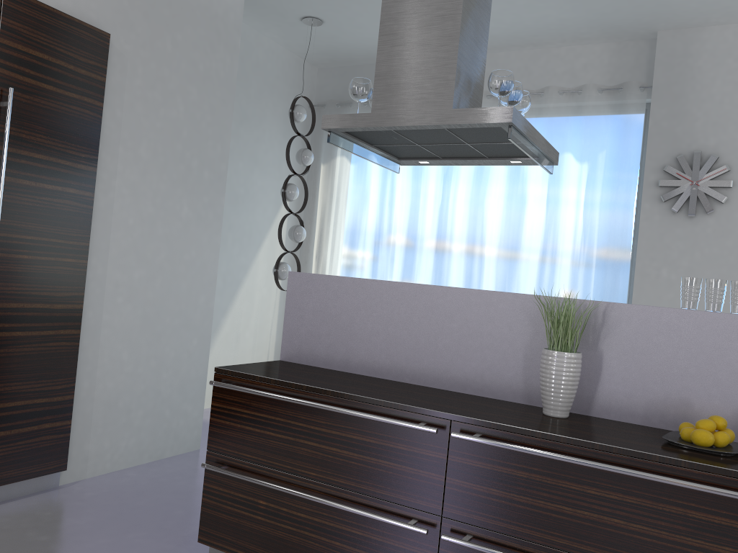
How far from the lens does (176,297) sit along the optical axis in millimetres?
4169

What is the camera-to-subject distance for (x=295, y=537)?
99.6 inches

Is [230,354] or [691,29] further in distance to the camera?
[230,354]

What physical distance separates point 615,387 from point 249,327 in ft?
14.1

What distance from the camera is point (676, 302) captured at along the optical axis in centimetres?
494

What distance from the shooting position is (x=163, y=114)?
13.0 ft

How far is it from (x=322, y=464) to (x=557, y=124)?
408 centimetres

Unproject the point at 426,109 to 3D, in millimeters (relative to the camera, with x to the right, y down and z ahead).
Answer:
(264, -769, 2945)

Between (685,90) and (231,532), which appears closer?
(231,532)

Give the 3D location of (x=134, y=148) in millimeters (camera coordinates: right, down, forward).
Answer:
(-1385, -755, 3773)

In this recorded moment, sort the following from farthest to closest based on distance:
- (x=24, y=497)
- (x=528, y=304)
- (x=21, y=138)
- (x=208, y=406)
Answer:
(x=208, y=406), (x=24, y=497), (x=21, y=138), (x=528, y=304)

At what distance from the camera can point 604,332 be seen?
8.08 feet

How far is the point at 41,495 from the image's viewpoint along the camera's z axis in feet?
11.0

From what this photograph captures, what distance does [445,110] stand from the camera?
114 inches

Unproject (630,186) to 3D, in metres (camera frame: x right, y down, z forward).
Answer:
(2.13, -0.73, 5.20)

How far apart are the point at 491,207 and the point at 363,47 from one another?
197cm

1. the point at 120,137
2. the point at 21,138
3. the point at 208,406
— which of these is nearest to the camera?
the point at 21,138

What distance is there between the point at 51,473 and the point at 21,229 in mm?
1307

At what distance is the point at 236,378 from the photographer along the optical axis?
2.71 m

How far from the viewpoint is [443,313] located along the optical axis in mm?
2783

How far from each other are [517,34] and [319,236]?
269 cm

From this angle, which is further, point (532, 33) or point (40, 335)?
point (532, 33)

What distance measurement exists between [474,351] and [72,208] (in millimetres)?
2231
